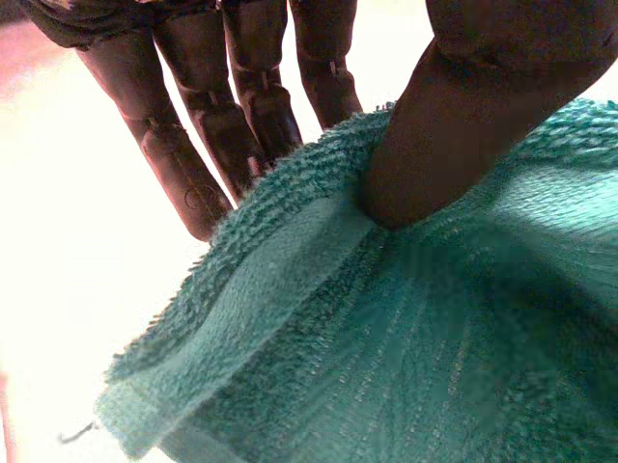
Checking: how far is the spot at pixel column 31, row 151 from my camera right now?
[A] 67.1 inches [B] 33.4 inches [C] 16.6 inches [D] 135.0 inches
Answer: [B]
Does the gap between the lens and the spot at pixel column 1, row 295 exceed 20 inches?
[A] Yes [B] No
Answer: [A]
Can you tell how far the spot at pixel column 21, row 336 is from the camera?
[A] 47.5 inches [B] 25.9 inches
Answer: [B]
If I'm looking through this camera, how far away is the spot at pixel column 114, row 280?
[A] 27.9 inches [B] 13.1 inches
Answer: [A]
